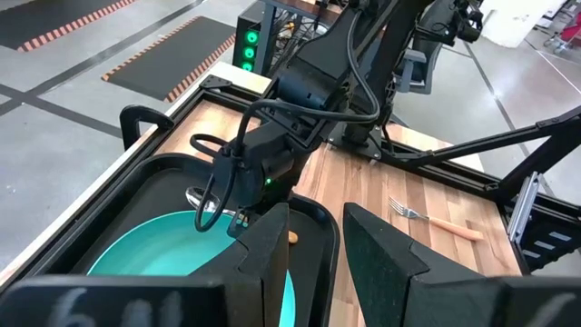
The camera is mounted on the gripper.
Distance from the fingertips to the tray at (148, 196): 44 cm.
